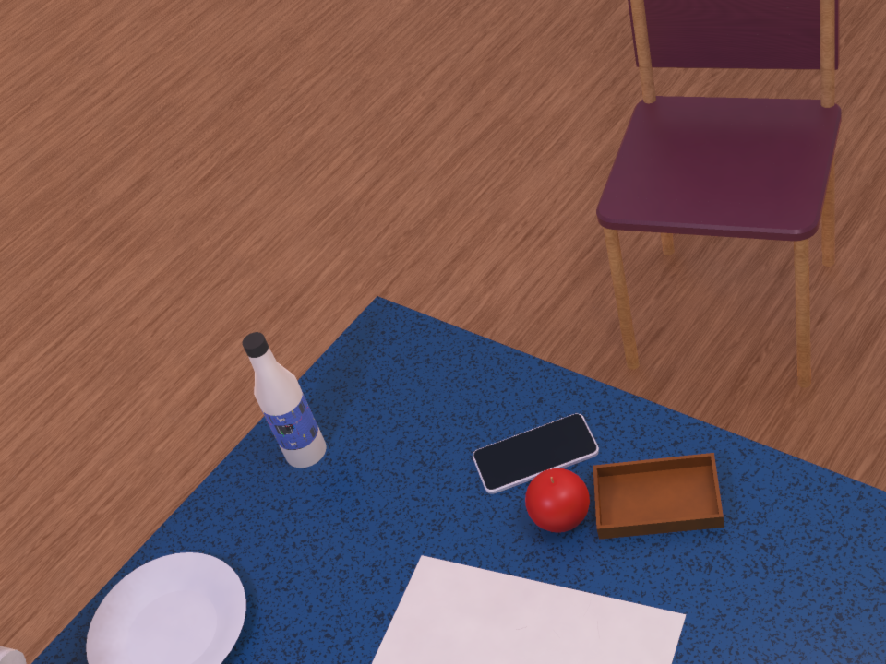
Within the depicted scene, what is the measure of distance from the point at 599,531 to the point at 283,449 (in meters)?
0.462

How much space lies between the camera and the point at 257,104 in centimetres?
394.7

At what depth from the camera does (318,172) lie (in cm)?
362.3

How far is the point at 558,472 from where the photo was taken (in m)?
1.554

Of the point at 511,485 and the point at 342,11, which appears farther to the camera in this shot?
the point at 342,11

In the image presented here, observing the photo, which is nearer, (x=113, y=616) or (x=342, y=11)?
(x=113, y=616)

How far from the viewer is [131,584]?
1647 millimetres

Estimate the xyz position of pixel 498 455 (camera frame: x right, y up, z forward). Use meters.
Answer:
(0.075, -0.166, 1.676)

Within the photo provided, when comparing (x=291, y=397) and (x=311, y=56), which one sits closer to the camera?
(x=291, y=397)

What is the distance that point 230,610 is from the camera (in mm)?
1590

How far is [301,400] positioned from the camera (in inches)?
66.12

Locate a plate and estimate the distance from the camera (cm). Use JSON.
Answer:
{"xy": [170, 613], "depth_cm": 161.9}

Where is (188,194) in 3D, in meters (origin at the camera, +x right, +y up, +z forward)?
(-0.754, 0.409, 3.692)

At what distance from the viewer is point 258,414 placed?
2997 mm

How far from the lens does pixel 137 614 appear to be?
1629 millimetres

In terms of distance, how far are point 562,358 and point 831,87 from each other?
0.841 meters

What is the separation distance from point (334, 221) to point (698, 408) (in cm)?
122.2

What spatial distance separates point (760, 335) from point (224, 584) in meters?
1.600

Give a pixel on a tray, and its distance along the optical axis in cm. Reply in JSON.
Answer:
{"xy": [657, 496], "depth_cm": 157.9}
